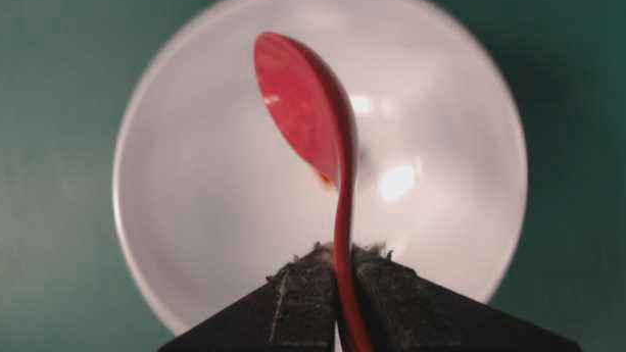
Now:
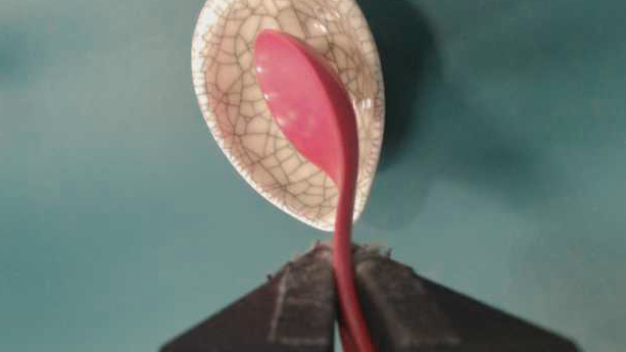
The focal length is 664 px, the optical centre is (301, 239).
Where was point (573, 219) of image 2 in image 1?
out of view
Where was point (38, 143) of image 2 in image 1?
out of view
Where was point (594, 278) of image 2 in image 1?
out of view
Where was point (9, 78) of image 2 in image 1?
out of view
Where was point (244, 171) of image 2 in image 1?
out of view
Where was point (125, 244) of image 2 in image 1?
out of view
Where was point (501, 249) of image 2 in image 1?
out of view
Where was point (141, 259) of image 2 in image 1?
out of view
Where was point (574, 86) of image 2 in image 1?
out of view
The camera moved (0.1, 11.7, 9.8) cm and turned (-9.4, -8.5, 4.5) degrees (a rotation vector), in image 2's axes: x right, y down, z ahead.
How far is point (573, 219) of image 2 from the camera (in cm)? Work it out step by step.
Match in image 1: out of view, so can't triangulate
Depth by eye ≈ 21.4 cm
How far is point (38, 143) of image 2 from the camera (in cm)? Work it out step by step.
Match in image 1: out of view, so can't triangulate
Depth by eye ≈ 28.5 cm
